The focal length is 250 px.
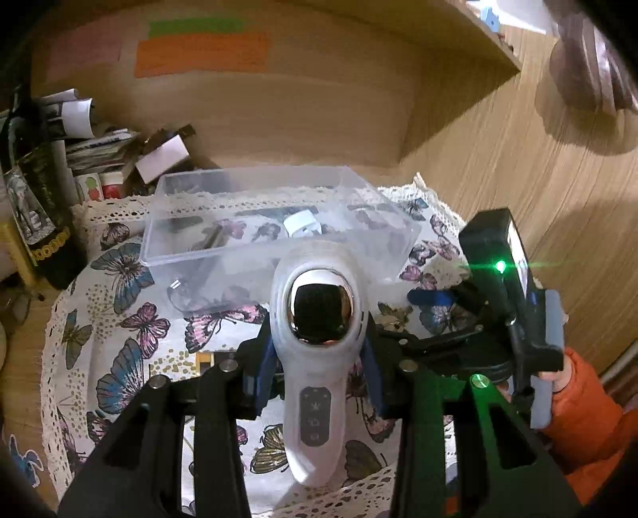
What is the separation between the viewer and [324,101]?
365 mm

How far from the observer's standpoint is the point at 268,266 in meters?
0.191

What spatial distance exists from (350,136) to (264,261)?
35.6cm

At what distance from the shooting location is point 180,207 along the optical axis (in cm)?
27.5

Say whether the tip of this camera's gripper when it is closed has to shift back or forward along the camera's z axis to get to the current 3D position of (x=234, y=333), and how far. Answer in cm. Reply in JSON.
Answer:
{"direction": "forward", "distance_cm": 6.1}

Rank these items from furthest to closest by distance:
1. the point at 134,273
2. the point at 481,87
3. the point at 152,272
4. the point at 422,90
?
the point at 422,90 > the point at 481,87 > the point at 134,273 > the point at 152,272

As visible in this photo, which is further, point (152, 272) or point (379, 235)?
point (379, 235)

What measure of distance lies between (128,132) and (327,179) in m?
0.295

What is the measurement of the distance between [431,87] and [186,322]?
561mm

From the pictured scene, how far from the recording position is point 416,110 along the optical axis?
42.3 centimetres

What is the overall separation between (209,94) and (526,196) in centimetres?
50.4

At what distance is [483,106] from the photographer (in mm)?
287

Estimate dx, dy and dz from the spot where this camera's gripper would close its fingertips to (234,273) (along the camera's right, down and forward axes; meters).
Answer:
(-0.065, -0.022, 0.051)

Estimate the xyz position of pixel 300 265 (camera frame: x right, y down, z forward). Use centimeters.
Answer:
(-0.8, 0.3, 9.6)

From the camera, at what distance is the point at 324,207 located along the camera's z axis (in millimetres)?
384

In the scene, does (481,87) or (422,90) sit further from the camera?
(422,90)

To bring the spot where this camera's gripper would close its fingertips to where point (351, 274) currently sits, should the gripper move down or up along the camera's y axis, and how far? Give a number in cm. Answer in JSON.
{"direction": "up", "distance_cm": 2.8}

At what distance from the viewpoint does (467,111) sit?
320 millimetres

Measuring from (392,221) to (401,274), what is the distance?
0.230 feet

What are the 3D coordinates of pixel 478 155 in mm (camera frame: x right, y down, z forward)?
(273, -175, 330)

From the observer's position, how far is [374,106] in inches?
15.84

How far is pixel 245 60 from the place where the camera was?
266 mm

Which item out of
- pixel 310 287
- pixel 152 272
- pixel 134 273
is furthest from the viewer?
pixel 134 273

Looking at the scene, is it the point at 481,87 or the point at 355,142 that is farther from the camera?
the point at 355,142

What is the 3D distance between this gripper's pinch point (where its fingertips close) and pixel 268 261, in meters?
0.076

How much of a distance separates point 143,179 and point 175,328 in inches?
8.46

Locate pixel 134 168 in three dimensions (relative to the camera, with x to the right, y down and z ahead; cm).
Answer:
(-24.5, -11.7, 24.0)
